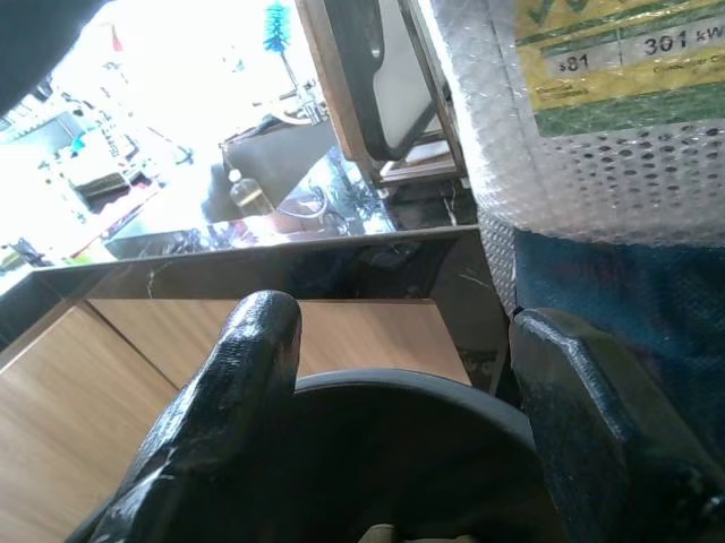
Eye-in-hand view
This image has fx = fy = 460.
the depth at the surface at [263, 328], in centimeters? ~7.8 cm.
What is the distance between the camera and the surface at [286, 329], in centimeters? ~8.3 cm.
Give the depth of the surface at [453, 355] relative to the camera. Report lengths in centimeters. ~54.4 cm.
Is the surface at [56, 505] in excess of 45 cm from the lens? Yes.
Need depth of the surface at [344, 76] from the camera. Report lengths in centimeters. ~35.5 cm.
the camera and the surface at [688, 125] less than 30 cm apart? Yes.
